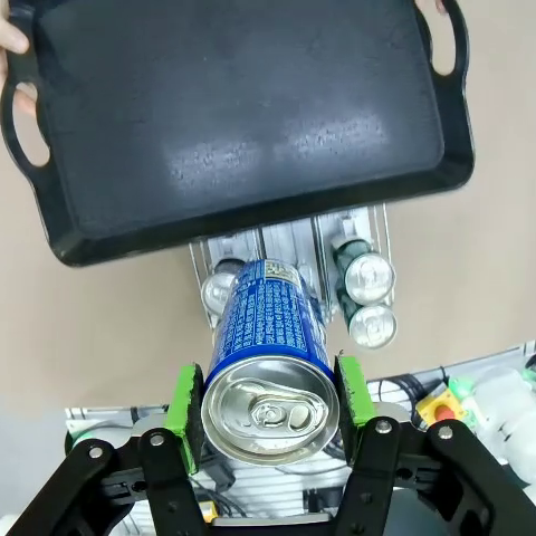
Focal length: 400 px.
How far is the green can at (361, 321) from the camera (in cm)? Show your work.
Actual span ≈ 4.0 cm
Edge pixels: (353, 340), (369, 305)
Span in pixels = √((369 - 353)² + (340 - 305)²) = 38 px
Depth = focal length × actual span / span in pixels = 400 × 4.0 / 38 = 42.1 cm
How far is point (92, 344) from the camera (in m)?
0.603
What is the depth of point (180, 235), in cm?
35.4
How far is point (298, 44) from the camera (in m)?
0.308
